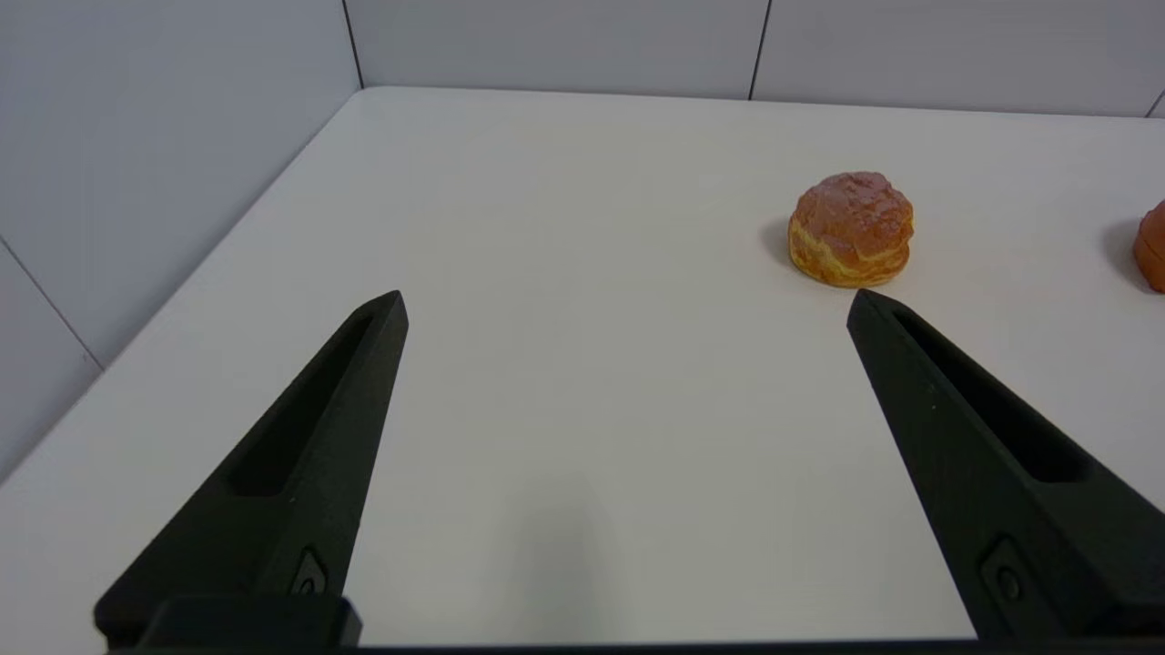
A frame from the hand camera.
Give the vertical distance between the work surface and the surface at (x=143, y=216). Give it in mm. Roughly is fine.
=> 41
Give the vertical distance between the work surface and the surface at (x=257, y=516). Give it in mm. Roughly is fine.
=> 161
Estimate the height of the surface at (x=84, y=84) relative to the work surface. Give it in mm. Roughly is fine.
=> 113
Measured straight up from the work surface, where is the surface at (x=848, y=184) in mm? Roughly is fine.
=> 56
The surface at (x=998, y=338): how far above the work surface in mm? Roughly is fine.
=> 0
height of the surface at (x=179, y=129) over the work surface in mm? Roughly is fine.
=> 69
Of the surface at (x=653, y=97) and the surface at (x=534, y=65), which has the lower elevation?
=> surface at (x=653, y=97)
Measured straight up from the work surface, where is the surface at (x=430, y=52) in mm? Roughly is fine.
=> 35
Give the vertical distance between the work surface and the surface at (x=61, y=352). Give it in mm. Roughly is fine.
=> 16
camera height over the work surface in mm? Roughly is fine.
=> 226
